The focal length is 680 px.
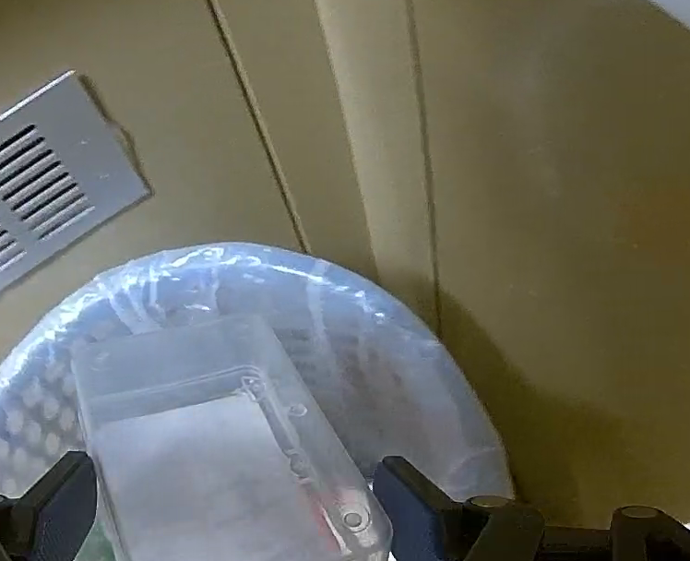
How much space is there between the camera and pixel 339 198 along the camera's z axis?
39.0cm

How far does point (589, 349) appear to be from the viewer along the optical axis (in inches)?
9.41

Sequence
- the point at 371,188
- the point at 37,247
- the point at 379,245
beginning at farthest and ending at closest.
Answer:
the point at 379,245 > the point at 371,188 > the point at 37,247

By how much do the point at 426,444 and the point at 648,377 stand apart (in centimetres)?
10.6

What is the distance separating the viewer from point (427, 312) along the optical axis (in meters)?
0.415

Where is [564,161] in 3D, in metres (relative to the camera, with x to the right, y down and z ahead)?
(0.064, -0.034, 0.191)

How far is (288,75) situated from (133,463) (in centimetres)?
21.4

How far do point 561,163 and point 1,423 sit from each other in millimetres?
266

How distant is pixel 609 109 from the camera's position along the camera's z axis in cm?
15.7

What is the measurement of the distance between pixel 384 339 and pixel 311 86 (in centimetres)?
12.4

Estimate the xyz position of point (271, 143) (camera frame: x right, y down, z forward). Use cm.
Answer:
(-3.5, -6.6, 33.0)

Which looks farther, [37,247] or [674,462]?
[37,247]

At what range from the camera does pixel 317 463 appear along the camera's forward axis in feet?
0.461

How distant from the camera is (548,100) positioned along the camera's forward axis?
180mm

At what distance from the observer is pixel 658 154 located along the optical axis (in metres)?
0.150

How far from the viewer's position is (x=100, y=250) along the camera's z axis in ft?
1.031

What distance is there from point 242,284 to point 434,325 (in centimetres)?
14.8

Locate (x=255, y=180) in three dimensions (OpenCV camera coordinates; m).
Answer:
(-0.044, -0.050, 0.342)

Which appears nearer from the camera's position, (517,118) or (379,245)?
(517,118)

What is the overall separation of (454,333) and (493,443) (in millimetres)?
140

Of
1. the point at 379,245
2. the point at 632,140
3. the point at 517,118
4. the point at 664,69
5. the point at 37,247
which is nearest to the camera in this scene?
the point at 664,69

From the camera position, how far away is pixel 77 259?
12.19 inches

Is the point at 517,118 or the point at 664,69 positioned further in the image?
the point at 517,118
